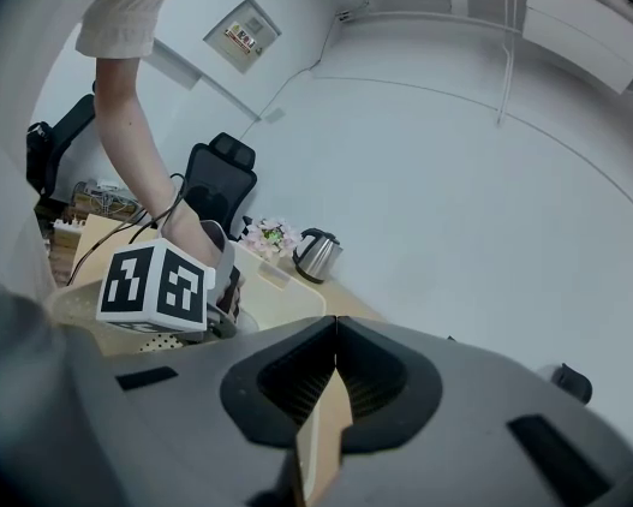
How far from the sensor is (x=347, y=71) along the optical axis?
3.216ft

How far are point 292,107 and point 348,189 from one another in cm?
99.5

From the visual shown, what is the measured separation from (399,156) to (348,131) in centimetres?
37.6

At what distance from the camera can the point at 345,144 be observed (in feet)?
3.133

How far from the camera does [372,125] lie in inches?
34.29

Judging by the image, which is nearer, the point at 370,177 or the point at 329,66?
the point at 370,177

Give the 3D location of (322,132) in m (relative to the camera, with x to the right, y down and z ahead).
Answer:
(0.028, -0.797, 1.047)

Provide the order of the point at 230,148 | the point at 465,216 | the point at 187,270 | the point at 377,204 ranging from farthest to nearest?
the point at 230,148, the point at 377,204, the point at 465,216, the point at 187,270

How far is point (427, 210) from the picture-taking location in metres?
0.720

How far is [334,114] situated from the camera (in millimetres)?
1010

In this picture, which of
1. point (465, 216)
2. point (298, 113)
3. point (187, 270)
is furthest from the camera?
point (298, 113)

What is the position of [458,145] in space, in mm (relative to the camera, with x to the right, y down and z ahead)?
(685, -510, 634)

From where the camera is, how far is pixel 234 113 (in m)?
1.138

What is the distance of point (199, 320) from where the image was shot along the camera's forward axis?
14.0 centimetres

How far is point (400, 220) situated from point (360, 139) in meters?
0.538

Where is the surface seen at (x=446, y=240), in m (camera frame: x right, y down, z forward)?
(0.559, -0.043, 0.673)

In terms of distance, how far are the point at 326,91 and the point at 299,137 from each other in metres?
0.444

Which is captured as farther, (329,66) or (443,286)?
(329,66)

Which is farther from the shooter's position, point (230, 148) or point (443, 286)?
point (230, 148)

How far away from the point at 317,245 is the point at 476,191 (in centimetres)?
74.6

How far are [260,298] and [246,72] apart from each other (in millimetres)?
1613

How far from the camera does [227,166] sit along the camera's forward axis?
1058 mm

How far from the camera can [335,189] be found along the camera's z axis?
966 mm
